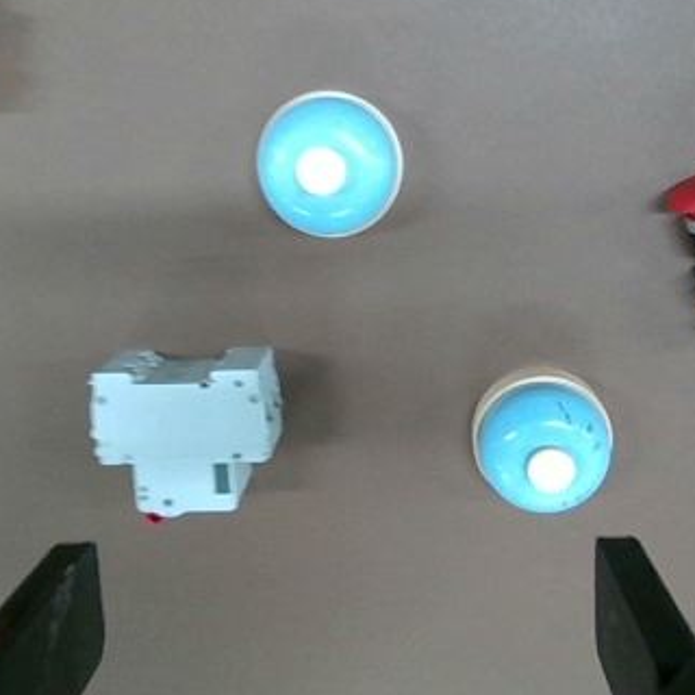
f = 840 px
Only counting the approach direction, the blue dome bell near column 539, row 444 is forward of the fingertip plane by 192 millimetres.
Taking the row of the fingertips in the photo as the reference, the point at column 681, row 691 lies below it.
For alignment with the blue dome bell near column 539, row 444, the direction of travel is right.
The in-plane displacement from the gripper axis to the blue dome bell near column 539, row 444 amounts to 72 millimetres to the right and 47 millimetres down.
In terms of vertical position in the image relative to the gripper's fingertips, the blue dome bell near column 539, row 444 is further up.
